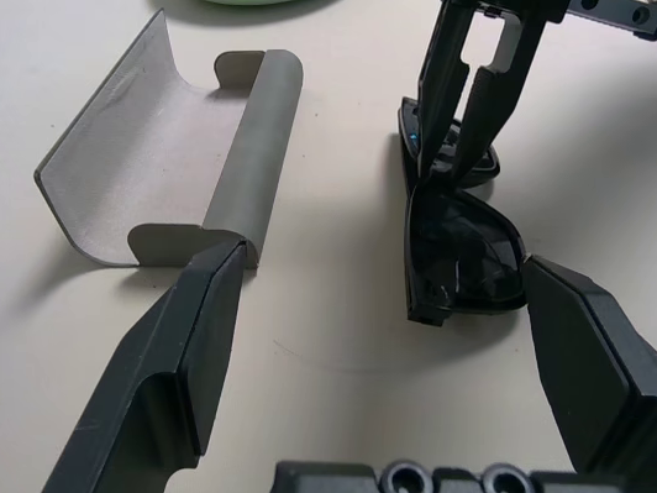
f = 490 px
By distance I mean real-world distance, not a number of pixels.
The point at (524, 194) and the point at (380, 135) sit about 0.09 m from each other.
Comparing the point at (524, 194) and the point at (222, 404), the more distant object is the point at (524, 194).
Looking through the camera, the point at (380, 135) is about 0.29 m away.
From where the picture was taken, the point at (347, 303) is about 0.21 m away.
